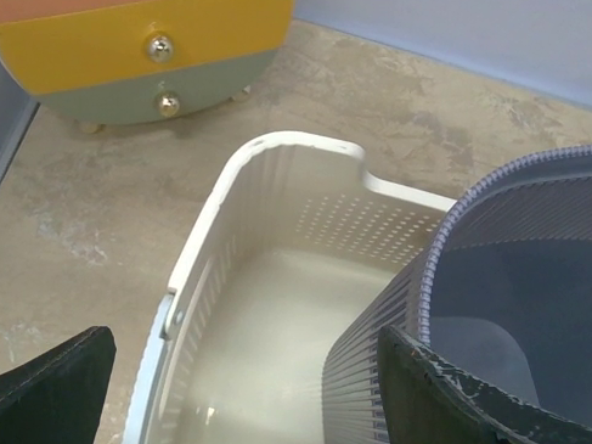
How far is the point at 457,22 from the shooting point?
1.895ft

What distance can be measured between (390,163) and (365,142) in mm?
34

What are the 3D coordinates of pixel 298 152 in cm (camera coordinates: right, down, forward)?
(0.1, -4.3, 33.4)

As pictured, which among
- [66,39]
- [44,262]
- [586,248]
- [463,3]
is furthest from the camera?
[463,3]

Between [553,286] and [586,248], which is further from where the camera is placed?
[553,286]

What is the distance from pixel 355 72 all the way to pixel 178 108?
0.698 ft

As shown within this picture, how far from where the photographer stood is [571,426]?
79mm

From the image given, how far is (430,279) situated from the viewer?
19.6cm

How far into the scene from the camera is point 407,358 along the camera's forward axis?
116mm

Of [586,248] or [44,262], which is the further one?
[44,262]

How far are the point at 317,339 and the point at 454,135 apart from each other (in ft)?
0.886

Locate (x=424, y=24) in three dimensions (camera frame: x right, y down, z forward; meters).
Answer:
(0.140, -0.214, 0.588)

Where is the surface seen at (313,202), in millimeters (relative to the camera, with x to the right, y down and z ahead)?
(12, -14, 397)

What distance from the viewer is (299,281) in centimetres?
49.6

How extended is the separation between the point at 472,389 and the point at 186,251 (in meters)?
0.220

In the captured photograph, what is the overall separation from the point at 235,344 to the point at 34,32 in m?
0.294

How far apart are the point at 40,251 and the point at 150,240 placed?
0.329 ft

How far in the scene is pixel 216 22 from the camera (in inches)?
16.09

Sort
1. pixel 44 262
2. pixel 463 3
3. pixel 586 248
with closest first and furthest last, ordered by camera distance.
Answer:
pixel 586 248
pixel 44 262
pixel 463 3

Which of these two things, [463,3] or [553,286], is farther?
[463,3]

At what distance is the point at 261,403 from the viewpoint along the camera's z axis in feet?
1.485

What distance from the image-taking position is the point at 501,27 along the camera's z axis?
0.570 meters

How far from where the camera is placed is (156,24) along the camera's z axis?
388mm
